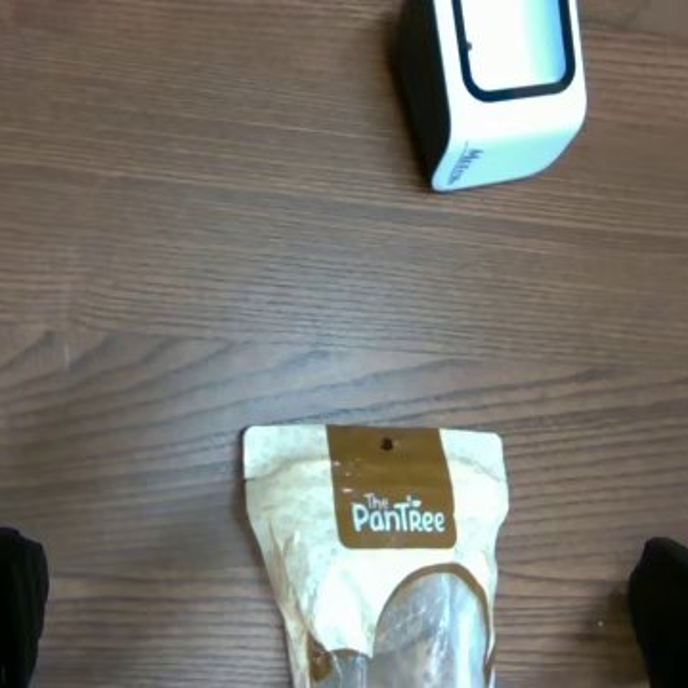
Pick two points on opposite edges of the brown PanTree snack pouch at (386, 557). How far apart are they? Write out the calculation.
Real size ≈ 12.7 cm
Edge pixels: (264, 557), (494, 557)
Size in pixels = 494 - 264 = 230 px
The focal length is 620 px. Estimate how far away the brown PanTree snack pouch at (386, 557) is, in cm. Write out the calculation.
Distance = focal length × real size / size in pixels = 620 × 12.7 / 230 = 34.2 cm
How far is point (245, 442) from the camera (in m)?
0.33
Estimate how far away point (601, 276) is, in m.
0.41
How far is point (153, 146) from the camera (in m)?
0.35
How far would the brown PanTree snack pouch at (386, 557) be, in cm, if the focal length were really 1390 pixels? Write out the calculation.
Distance = focal length × real size / size in pixels = 1390 × 12.7 / 230 = 76.8 cm
